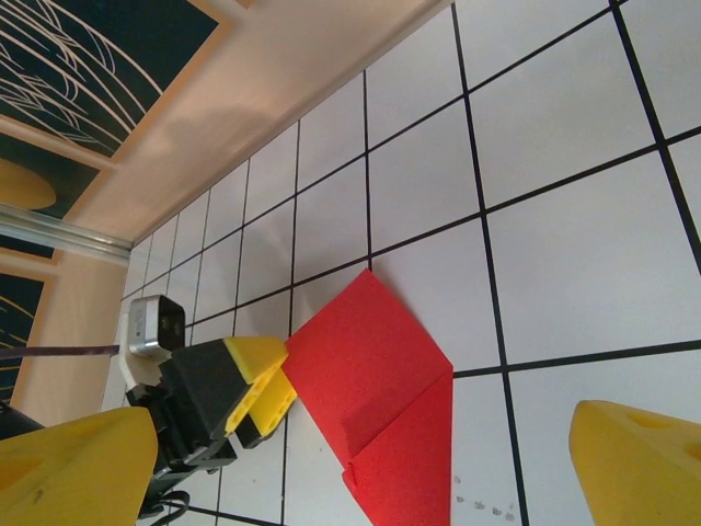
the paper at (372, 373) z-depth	11.5 inches
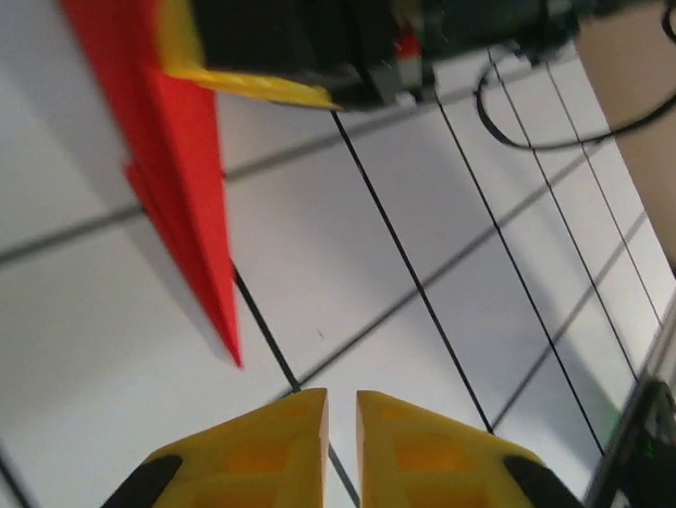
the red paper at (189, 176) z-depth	6.8 inches
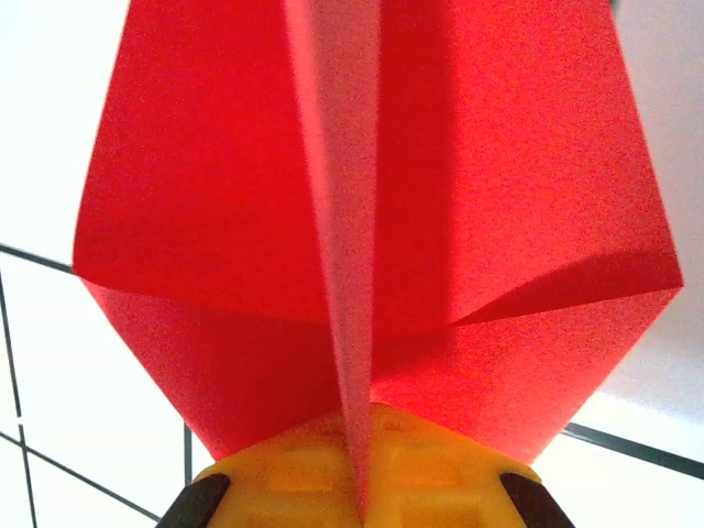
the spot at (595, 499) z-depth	4.1 inches
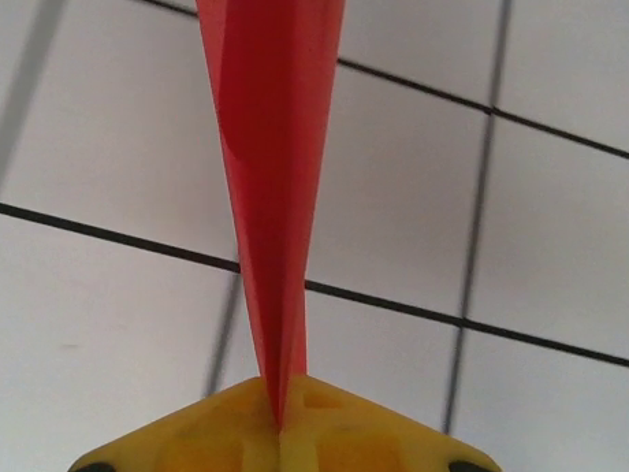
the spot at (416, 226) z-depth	9.5 inches
